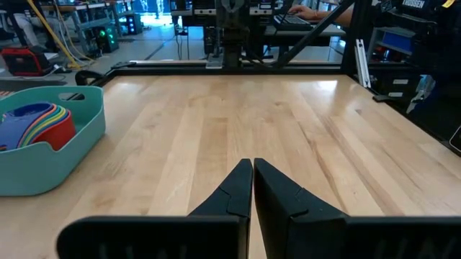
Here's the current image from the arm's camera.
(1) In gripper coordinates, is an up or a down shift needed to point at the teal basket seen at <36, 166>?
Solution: down
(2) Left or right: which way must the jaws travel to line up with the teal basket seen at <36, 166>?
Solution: left
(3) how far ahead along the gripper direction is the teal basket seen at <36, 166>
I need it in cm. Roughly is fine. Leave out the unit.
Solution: 15
